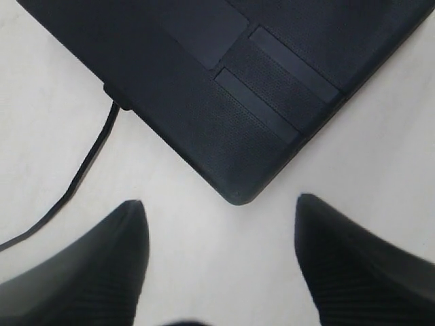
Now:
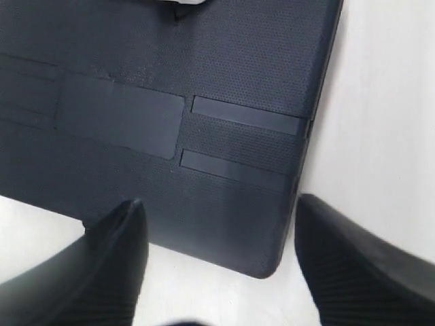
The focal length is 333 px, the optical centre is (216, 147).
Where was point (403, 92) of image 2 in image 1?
out of view
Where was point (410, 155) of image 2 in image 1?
out of view
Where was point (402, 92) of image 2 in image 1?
out of view
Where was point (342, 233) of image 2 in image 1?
on the gripper
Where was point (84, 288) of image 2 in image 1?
on the gripper
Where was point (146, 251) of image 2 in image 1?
on the gripper
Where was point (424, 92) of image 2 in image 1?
out of view
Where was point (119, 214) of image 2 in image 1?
on the gripper
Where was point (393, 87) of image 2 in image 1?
out of view
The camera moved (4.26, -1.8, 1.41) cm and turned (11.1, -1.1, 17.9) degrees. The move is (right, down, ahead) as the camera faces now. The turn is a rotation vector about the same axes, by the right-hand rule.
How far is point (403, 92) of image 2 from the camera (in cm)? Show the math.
Match in image 1: out of view, so can't triangulate
Depth by eye ≈ 25.5 cm
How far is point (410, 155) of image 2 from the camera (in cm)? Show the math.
Match in image 1: out of view, so can't triangulate
Depth by eye ≈ 25.2 cm
